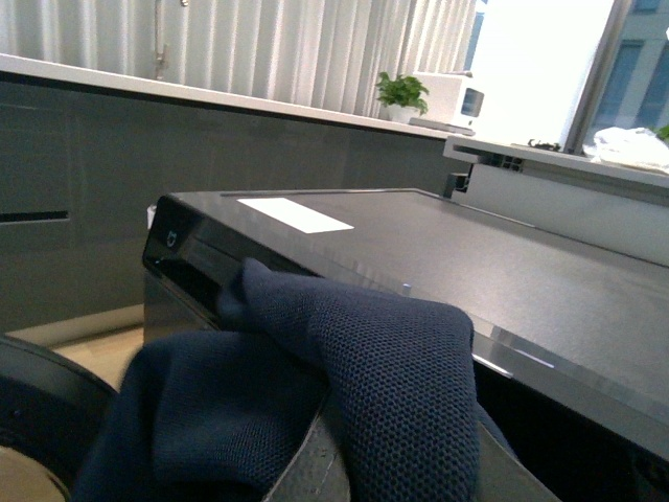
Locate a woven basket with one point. I can't spot any woven basket.
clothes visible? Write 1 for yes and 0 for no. 1
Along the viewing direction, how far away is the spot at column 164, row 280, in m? Estimated at 0.429 m.
